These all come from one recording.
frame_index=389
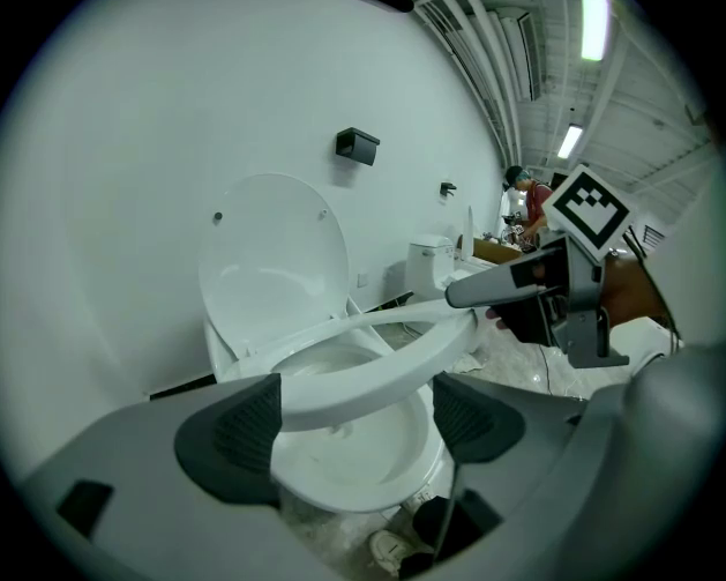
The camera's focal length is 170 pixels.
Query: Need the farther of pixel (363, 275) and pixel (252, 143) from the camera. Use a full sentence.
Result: In terms of distance to the camera, between pixel (363, 275) and pixel (252, 143) the larger belongs to pixel (363, 275).
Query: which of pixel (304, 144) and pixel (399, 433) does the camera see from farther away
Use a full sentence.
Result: Ranking pixel (304, 144) and pixel (399, 433) by depth, the farther comes out as pixel (304, 144).
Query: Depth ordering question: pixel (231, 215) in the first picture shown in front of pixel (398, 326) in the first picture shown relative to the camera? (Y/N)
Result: Y
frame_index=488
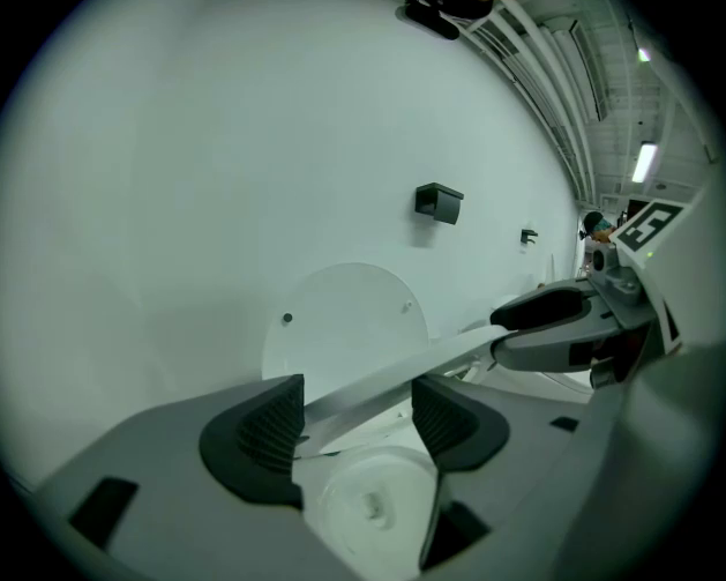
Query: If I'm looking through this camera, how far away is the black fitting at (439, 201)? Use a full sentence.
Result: The camera is separated from the black fitting at (439, 201) by 558 mm.
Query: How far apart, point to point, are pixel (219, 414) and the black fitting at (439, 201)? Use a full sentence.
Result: A straight line from pixel (219, 414) to the black fitting at (439, 201) would be 709 mm long.
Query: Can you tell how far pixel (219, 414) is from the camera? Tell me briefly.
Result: Measured from the camera, pixel (219, 414) is 40 mm away.
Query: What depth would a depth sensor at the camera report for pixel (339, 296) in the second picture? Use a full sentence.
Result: In camera coordinates, pixel (339, 296) in the second picture has a depth of 318 mm.
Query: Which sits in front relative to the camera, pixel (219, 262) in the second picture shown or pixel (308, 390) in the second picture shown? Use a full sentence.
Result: Out of pixel (219, 262) in the second picture shown and pixel (308, 390) in the second picture shown, closest to the camera is pixel (308, 390) in the second picture shown.
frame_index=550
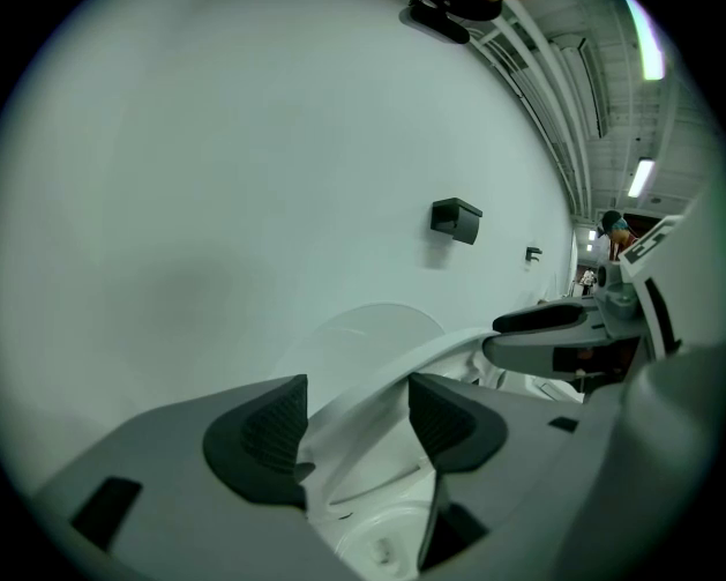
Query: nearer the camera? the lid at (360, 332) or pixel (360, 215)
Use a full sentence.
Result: Depth-wise, of the lid at (360, 332) and pixel (360, 215), the nearer is the lid at (360, 332).
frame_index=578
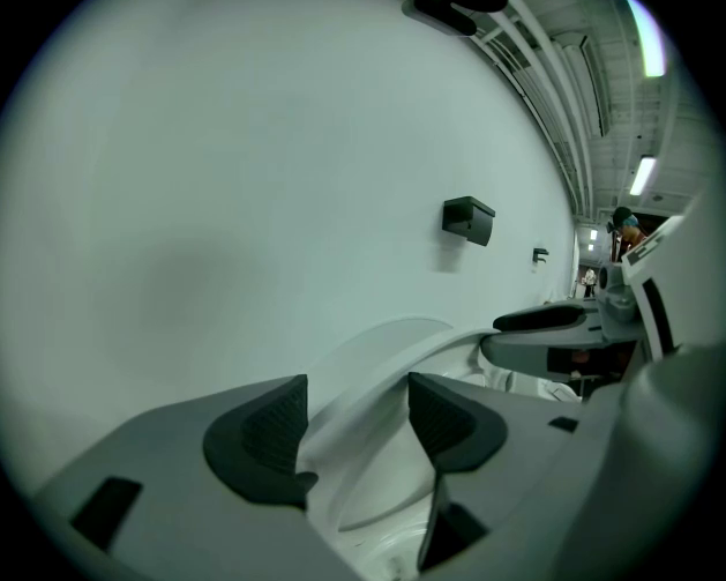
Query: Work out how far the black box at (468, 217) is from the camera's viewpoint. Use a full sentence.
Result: From the lens, the black box at (468, 217) is about 457 mm away.
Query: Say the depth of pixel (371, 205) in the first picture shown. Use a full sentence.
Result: Pixel (371, 205) in the first picture shown lies at roughly 895 mm from the camera.
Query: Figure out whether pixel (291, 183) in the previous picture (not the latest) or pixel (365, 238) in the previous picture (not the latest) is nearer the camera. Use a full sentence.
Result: Comparing pixel (365, 238) in the previous picture (not the latest) with pixel (291, 183) in the previous picture (not the latest), the nearer to the camera is pixel (291, 183) in the previous picture (not the latest).
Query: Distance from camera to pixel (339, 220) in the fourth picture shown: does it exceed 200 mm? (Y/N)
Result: Y
